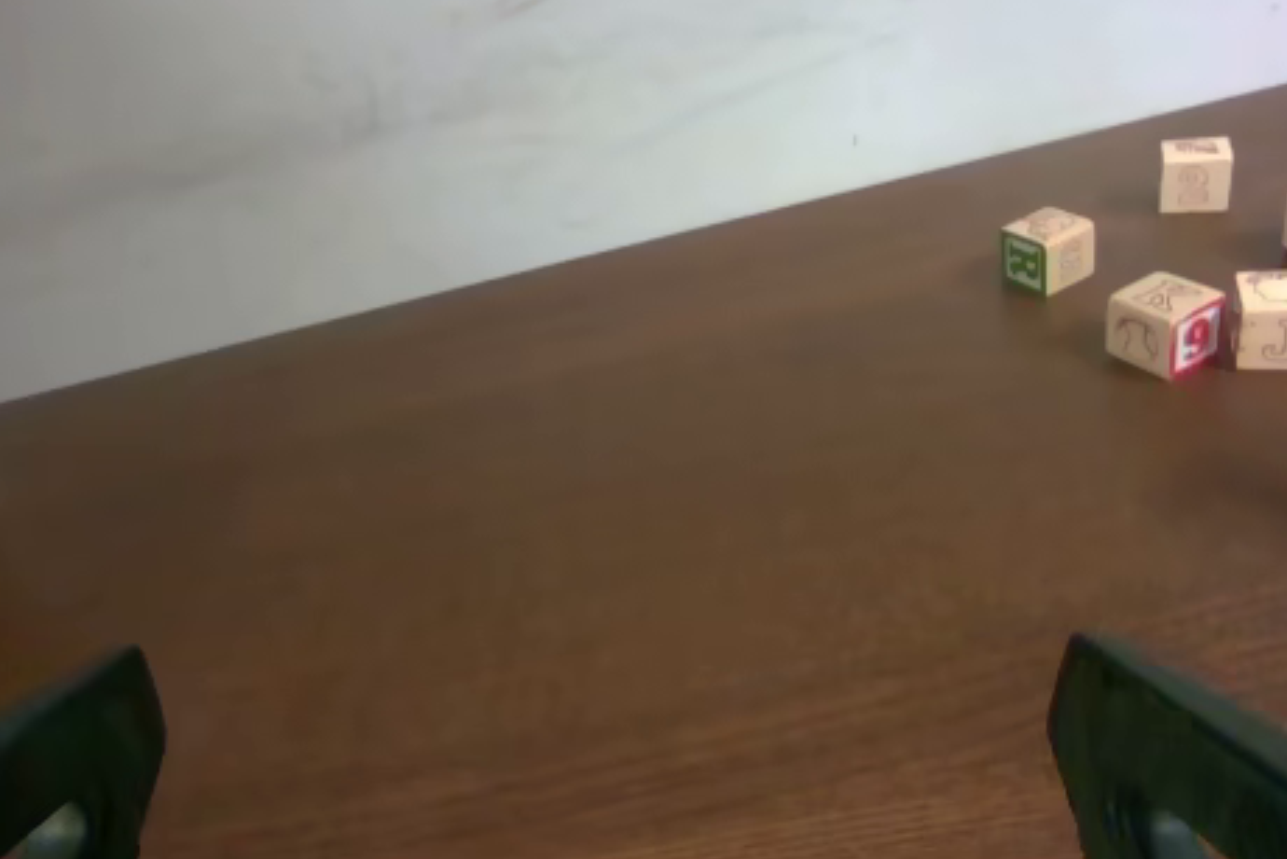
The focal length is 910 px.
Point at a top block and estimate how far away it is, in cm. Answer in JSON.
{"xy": [1198, 158], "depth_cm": 46.3}
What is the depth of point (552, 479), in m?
0.43
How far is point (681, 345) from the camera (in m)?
0.50
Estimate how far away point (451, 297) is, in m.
0.64
